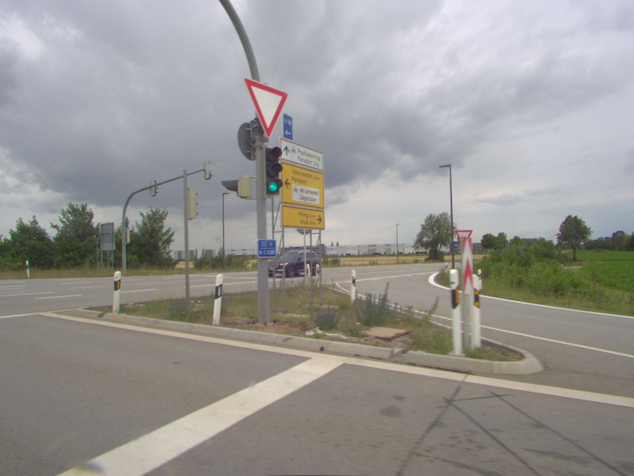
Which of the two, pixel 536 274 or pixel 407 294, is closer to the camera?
pixel 407 294

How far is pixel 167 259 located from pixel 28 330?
106ft

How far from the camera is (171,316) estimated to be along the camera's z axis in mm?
8204

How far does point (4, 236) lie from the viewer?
36.0 meters

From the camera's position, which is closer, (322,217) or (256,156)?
(256,156)

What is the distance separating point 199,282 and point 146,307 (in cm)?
1043

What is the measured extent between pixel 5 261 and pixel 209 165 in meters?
23.7

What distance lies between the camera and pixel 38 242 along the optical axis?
35773 mm

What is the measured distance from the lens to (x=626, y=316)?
1069cm

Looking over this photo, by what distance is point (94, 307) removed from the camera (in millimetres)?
10151

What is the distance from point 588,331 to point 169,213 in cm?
3717

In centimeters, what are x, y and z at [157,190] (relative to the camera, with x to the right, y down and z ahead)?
(-1094, -309, 2643)

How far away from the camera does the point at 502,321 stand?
342 inches

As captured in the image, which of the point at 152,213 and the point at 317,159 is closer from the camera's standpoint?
the point at 317,159

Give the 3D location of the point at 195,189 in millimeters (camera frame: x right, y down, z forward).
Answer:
(-3769, -1456, 11978)

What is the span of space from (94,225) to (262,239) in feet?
124

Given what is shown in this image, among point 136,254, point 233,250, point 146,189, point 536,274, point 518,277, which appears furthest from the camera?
point 233,250

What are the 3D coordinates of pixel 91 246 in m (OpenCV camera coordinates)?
(-21.59, 0.80, 36.76)

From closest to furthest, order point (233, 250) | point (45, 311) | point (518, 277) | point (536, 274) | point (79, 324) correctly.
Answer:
point (79, 324), point (45, 311), point (536, 274), point (518, 277), point (233, 250)

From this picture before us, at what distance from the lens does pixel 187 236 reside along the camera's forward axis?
11628mm

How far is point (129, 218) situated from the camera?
28102 millimetres

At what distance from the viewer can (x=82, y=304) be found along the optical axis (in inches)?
440

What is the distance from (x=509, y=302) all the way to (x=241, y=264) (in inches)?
1368
